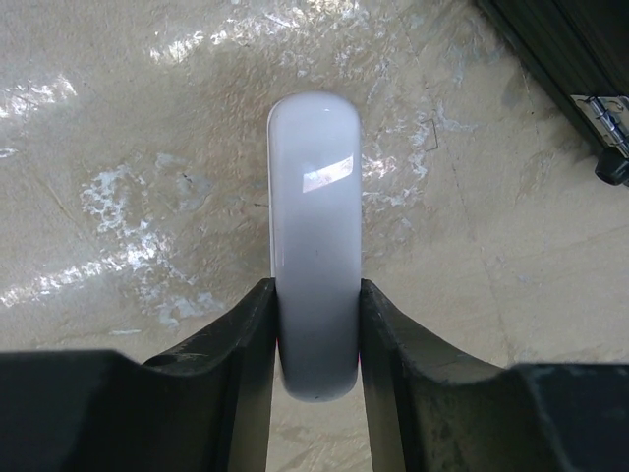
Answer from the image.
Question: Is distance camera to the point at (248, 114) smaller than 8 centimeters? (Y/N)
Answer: N

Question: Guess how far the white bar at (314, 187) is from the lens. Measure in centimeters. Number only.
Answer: 11.7

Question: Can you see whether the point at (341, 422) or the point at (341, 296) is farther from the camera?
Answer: point at (341, 422)

